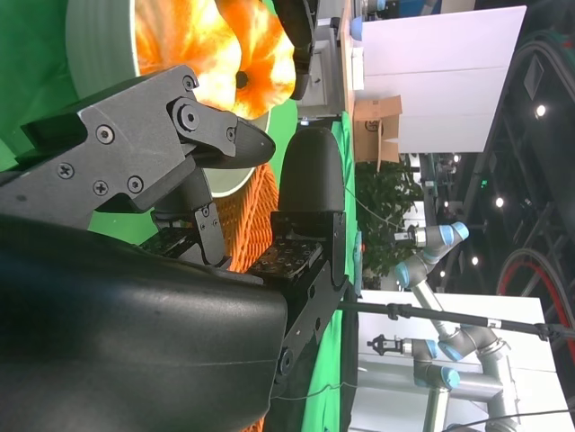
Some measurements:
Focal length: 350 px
Camera-to-spot at 524,134 range, in m? A rough figure will do. Answer: 4.5 m
Is the spot at 471,299 further away from the camera than the spot at 544,282? Answer: No
Depth of the spot at 436,182 from the viewer, in m? A rough figure will do. Answer: 5.6 m
Compared to the spot at 495,392, how much farther from the lens is the spot at 397,62, in m? A rough figure will do. Answer: 0.8 m
is the spot at 550,102 closer than 2 m to the camera Answer: No
How far does the spot at 397,62 sit from the spot at 524,134, in m? A rough figure will do. Answer: 3.2 m
